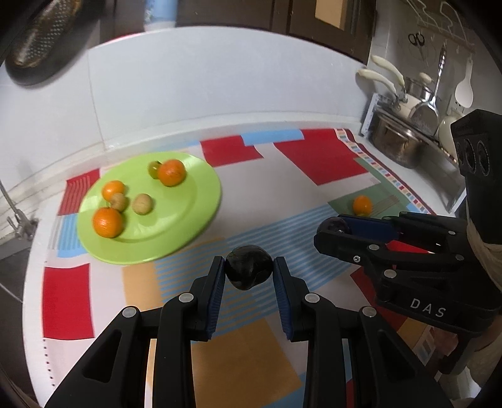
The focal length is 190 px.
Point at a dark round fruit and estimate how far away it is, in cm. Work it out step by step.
Location: (248, 266)
Edges: (227, 276), (269, 254)
Size in pixels = √((269 - 227)² + (276 - 254)²) = 47 px
Actual size ≈ 2.9 cm
Depth = focal length · actual size / size in pixels = 190 · 2.9 / 47 = 11.7 cm
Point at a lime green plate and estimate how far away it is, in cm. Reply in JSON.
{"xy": [188, 219], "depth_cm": 21.9}
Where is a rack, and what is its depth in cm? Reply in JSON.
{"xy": [369, 116], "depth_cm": 46.0}
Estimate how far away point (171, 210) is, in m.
0.23
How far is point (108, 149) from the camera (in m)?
0.27
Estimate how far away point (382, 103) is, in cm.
43.1
